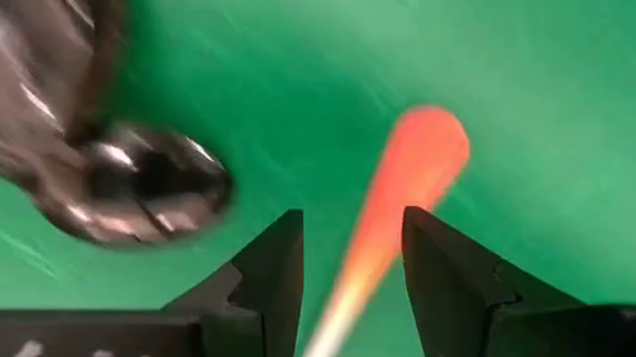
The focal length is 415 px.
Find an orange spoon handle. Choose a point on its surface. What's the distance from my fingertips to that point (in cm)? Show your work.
Where the fingertips would meet: pixel (348, 227), depth ≈ 10.9 cm
Orange spoon handle: pixel (407, 174), depth ≈ 13.4 cm
Forward = object depth − fingertip depth = 13.4 − 10.9 = 2.5 cm
Right of the fingertips ≈ 2.2 cm
Down from the fingertips ≈ -1.3 cm
Straight-line distance = √(forward² + right² + down²) = √(2.5² + 2.2² + (-1.3)²) = 3.6 cm
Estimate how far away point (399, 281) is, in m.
0.144
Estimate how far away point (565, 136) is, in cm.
13.6
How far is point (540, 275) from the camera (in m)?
0.148
